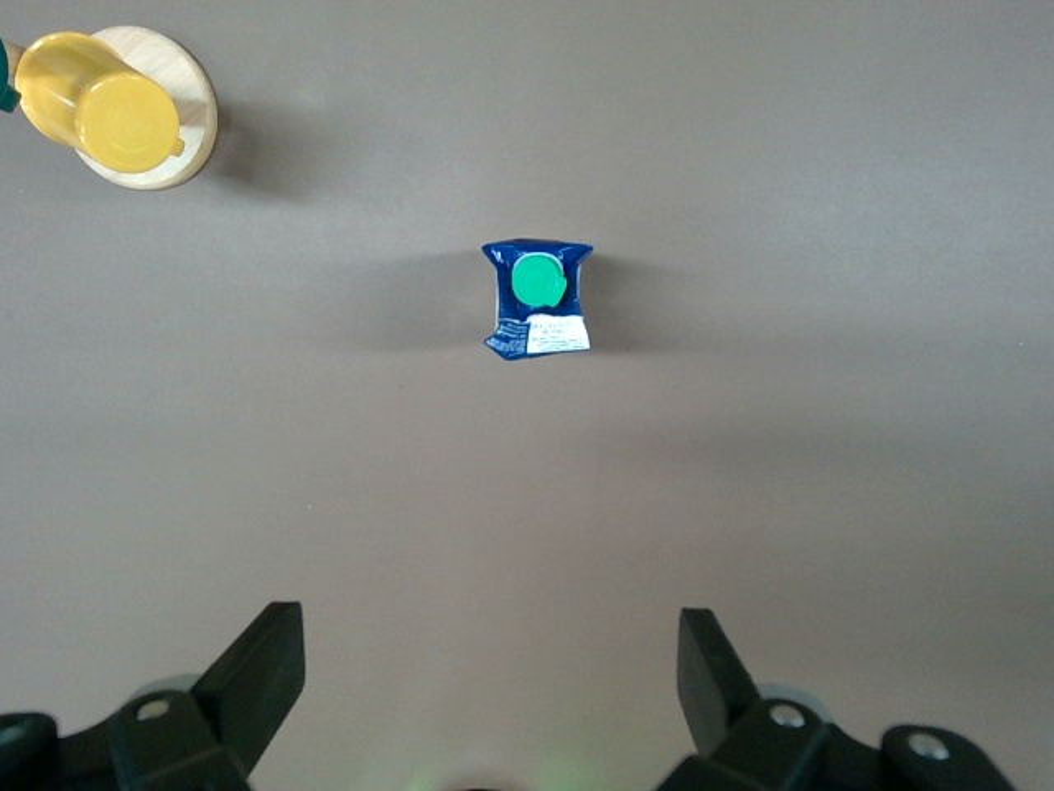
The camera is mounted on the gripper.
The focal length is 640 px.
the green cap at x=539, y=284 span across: 0.032 m
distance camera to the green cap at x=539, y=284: 0.387 m
